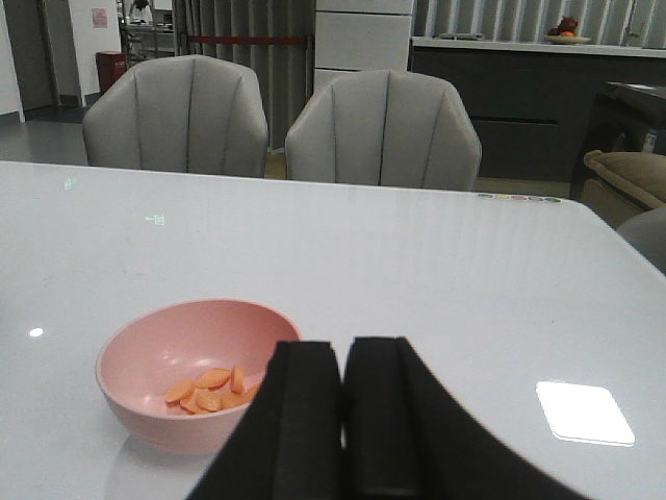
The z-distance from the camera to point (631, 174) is 142.3 centimeters.
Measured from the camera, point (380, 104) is 133.4 centimeters away.
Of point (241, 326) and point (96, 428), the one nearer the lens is point (96, 428).
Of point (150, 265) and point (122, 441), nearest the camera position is point (122, 441).
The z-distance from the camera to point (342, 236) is 69.3 centimeters.
